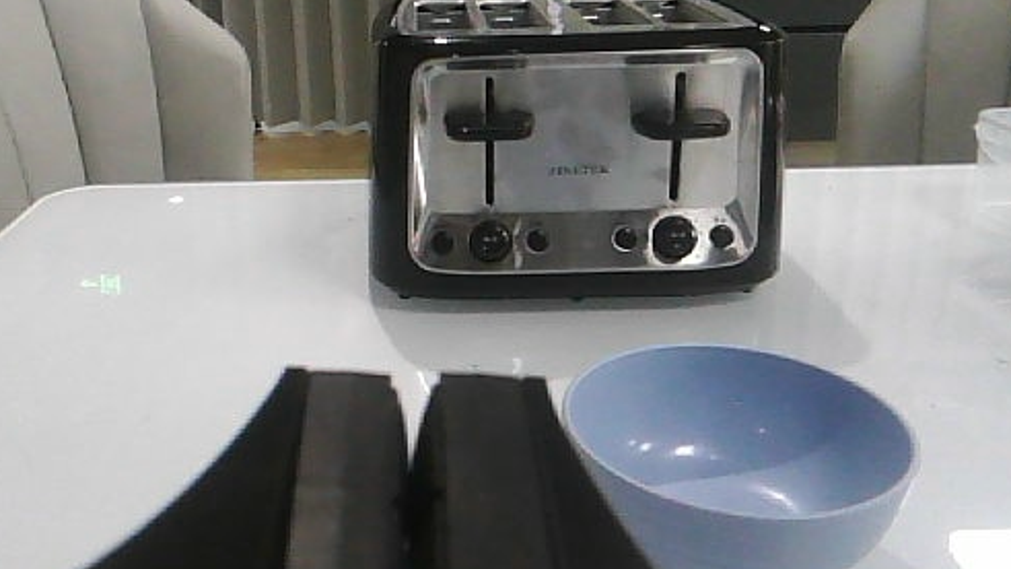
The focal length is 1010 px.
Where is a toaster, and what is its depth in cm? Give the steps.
Pixel: (577, 139)
Edges: (373, 144), (781, 144)
Size in pixels = 781 - 373 = 408 px
Physical size ≈ 25.4 cm
Distance = focal length · physical size / size in pixels = 1010 · 25.4 / 408 = 62.9 cm
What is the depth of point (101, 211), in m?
0.871
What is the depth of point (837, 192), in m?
0.867
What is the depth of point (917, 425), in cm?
51.1
